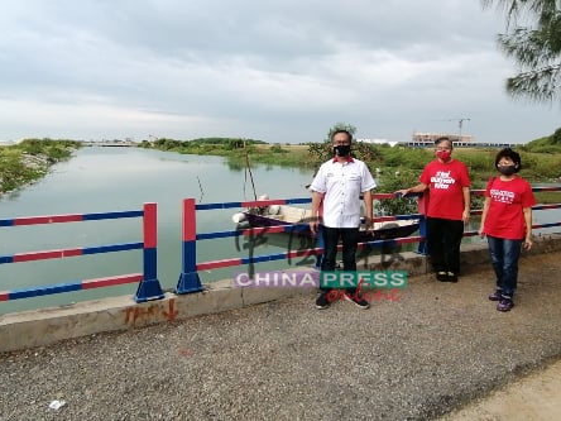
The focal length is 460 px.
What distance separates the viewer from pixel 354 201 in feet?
12.3

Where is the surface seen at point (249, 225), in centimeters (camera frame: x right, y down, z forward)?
(-81, 40, 1208)

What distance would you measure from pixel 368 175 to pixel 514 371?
1.80m

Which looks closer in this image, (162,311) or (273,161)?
(162,311)

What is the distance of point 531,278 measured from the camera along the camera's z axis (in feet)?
16.0

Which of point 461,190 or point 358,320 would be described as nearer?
point 358,320

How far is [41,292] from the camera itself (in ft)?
10.8

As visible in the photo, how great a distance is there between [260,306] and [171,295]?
2.54 ft

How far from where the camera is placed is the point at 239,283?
397cm

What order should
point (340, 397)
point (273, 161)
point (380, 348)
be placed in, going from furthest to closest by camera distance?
point (273, 161)
point (380, 348)
point (340, 397)

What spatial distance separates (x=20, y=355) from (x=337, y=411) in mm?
2125

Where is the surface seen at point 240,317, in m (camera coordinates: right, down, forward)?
(-0.32, 0.87, 3.71)

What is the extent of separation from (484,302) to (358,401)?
210cm

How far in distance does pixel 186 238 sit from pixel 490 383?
2425 mm

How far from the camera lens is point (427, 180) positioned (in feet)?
14.9

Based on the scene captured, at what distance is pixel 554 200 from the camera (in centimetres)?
2068

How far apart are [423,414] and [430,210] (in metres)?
2.41

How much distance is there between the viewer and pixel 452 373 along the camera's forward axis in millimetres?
2833

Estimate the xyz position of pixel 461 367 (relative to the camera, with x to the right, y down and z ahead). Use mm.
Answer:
(1173, 1014, 2912)

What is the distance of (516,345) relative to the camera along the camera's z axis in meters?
3.24

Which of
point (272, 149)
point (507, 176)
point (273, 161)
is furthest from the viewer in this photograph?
point (272, 149)

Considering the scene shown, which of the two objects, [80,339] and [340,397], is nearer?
[340,397]

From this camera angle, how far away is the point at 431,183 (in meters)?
4.45
